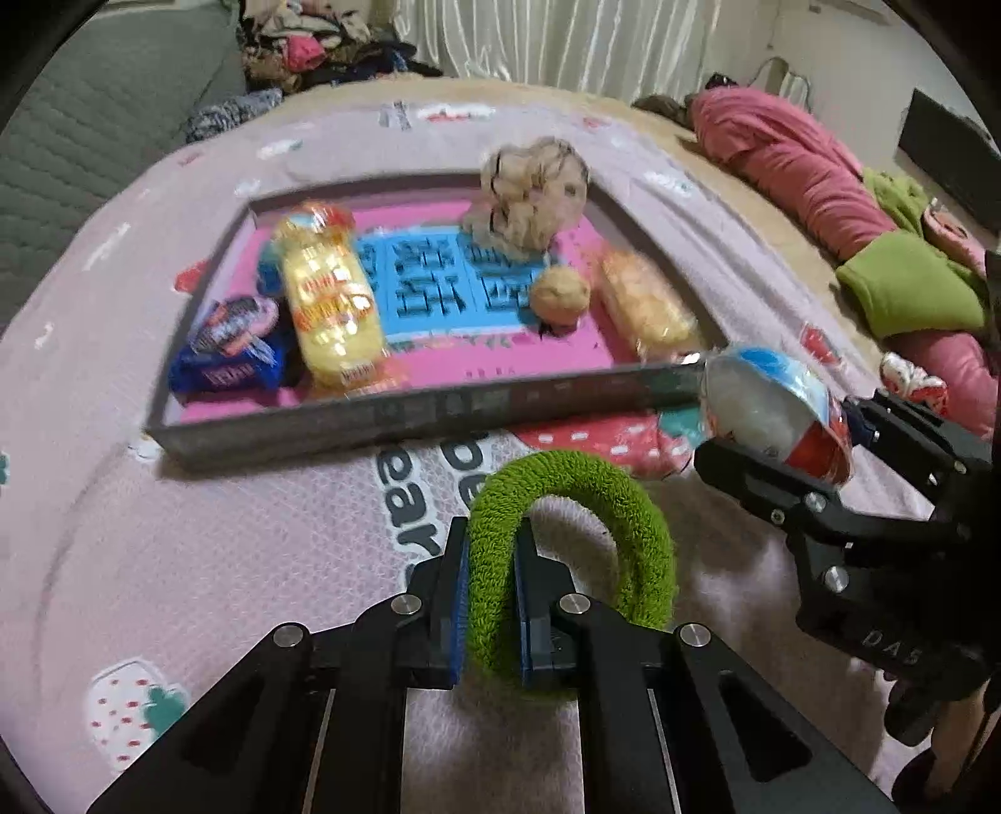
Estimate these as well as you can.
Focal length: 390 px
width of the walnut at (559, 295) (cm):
3.1
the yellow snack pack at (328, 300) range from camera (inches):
6.3
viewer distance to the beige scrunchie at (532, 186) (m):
0.235
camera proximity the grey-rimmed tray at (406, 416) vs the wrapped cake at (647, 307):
grey-rimmed tray
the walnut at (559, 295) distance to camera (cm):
19.6
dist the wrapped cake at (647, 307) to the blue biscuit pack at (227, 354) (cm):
21.9
